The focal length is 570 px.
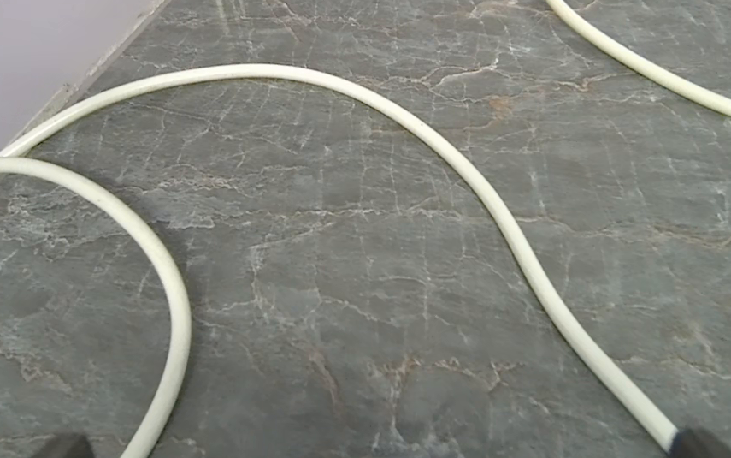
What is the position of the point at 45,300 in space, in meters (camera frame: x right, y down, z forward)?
(-0.127, 0.025, 0.237)

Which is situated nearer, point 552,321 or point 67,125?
point 552,321

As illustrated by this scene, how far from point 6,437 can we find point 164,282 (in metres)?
0.07

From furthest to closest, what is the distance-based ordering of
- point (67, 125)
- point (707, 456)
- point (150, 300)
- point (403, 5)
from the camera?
point (403, 5) → point (67, 125) → point (150, 300) → point (707, 456)

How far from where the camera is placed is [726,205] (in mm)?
248

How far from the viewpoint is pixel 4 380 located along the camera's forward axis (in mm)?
219

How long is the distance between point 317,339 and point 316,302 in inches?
0.57

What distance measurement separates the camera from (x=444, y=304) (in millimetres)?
228

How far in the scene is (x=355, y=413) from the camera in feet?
0.68

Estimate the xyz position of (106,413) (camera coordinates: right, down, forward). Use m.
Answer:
(-0.089, 0.057, 0.210)

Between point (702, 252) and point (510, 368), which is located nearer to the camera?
point (510, 368)

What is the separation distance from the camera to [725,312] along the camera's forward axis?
0.22 meters

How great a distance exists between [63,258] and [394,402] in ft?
0.49

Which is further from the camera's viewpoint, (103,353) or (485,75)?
(485,75)

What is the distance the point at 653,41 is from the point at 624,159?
0.10m

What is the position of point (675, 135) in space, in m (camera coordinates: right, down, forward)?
(0.150, -0.043, 0.274)

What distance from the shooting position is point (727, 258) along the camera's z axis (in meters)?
0.23

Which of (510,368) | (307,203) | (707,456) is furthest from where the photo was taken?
(307,203)

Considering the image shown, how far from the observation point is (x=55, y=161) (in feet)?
0.92

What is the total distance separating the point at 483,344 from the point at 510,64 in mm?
160

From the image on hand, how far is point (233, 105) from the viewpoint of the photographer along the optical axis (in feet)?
0.99

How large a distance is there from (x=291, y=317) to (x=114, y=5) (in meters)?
0.28

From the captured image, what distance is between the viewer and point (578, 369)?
211mm
